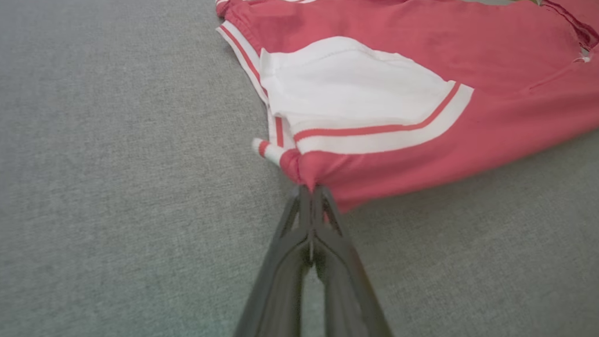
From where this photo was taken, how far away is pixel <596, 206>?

16.7 centimetres

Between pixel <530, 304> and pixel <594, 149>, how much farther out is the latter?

7.2 centimetres

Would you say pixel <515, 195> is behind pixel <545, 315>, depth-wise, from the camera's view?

Yes

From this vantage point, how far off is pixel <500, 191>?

16.2 centimetres

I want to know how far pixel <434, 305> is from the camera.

12.3 centimetres

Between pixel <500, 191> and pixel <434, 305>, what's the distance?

8.6 centimetres

